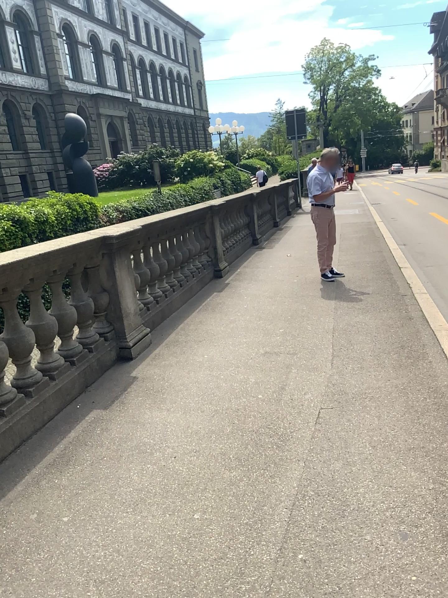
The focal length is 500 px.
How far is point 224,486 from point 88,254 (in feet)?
6.61

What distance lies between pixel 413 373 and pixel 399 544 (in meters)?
1.68

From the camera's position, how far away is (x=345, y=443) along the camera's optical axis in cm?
268

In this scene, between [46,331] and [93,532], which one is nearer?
[93,532]

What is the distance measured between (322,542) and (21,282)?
2.09m

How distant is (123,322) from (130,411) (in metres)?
1.07

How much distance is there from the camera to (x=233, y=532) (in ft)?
6.84

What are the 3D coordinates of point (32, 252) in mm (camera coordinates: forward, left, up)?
(3004, 1151, 243)

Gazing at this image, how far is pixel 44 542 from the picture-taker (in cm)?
209

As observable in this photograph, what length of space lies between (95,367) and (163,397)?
70cm

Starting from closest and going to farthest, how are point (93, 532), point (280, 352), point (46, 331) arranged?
point (93, 532) < point (46, 331) < point (280, 352)

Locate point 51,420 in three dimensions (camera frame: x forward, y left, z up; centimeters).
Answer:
(310, 107, -80)

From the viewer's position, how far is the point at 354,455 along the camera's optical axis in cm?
257

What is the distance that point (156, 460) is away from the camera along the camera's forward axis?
264 cm

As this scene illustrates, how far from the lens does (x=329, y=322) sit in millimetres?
4754

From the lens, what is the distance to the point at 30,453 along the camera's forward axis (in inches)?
107

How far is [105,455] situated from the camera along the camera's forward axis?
271 centimetres

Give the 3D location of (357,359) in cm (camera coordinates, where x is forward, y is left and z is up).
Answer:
(381, -103, -52)

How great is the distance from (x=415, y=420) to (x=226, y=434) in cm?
108

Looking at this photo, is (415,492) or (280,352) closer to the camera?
(415,492)

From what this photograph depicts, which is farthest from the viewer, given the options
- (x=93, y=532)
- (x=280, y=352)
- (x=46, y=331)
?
(x=280, y=352)

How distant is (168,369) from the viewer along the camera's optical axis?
152 inches
